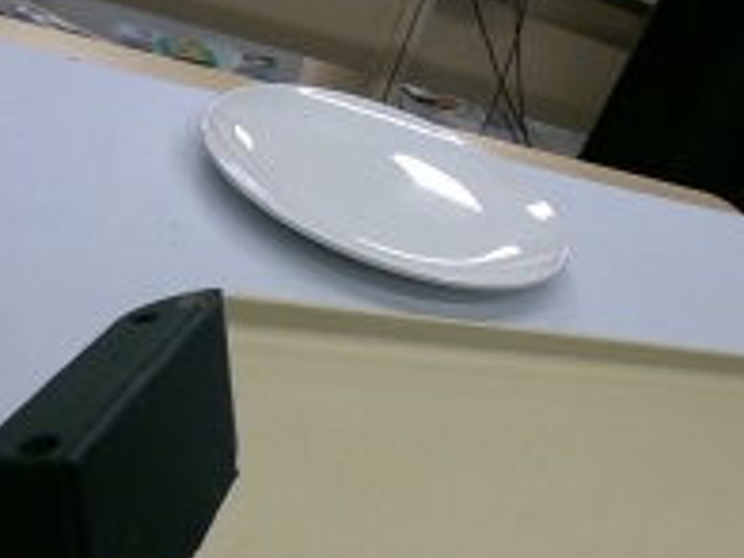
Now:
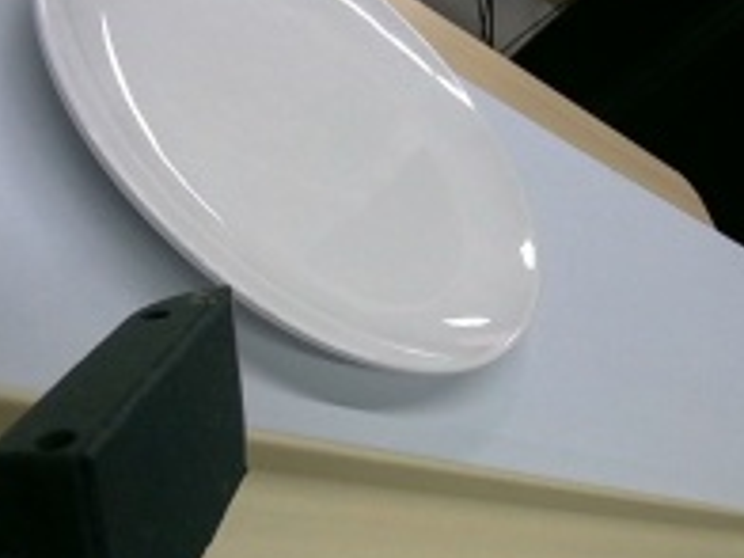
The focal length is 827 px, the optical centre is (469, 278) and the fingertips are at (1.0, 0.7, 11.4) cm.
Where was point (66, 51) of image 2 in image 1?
[234, 167]
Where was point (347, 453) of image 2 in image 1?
[467, 325]
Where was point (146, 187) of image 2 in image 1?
[307, 222]
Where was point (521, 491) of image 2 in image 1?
[591, 345]
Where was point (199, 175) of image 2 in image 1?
[331, 216]
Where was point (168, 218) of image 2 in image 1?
[320, 231]
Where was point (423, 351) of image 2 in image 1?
[496, 277]
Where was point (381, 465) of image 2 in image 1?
[482, 325]
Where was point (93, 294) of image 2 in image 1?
[290, 277]
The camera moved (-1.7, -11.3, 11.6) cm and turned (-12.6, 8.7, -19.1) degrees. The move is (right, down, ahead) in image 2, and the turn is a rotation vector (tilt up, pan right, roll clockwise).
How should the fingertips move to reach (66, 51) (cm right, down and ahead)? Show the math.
In image 1: (234, 167)
Lens distortion: small
Without the rotation = (234, 167) rotated by (12.6, -8.7, 19.1) degrees = (161, -140)
Parallax in y = -140 - 51 = -191 px
Pixels from centre = -140 - 278 = -418 px
Depth = (focal length * move down - pixels from centre * move ahead) / parallax = (827 * (-11.3) - (-418) * 11.6) / (-191) = (-9345.1 - (-4848.8)) / (-191) = -4496.3 / (-191) = 23.5 cm
Right of the camera = (x - centre x) * depth / focal length = (66 - 469) * 23.5 / 827 = -11.5 cm
Down from the camera = (y - centre y) * depth / focal length = (51 - 278) * 23.5 / 827 = -6.5 cm
Offset = (right, down, depth) - fingertips = (-11.5, -6.5, 23.5) - (1.0, 0.7, 11.4) = (-12.5, -7.2, 12.1) cm
Between the fingers? no
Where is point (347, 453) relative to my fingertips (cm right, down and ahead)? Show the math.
In image 1: (467, 325)
Lens distortion: small
Without the rotation = (467, 325) rotated by (12.6, -8.7, 19.1) degrees = (356, 120)
Parallax in y = 120 - 453 = -333 px
Pixels from centre = 120 - 278 = -158 px
Depth = (focal length * move down - pixels from centre * move ahead) / parallax = (827 * (-11.3) - (-158) * 11.6) / (-333) = (-9345.1 - (-1832.8)) / (-333) = -7512.3 / (-333) = 22.6 cm
Right of the camera = (x - centre x) * depth / focal length = (347 - 469) * 22.6 / 827 = -3.3 cm
Down from the camera = (y - centre y) * depth / focal length = (453 - 278) * 22.6 / 827 = 4.8 cm
Offset = (right, down, depth) - fingertips = (-3.3, 4.8, 22.6) - (1.0, 0.7, 11.4) = (-4.3, 4.1, 11.2) cm
Between the fingers? no
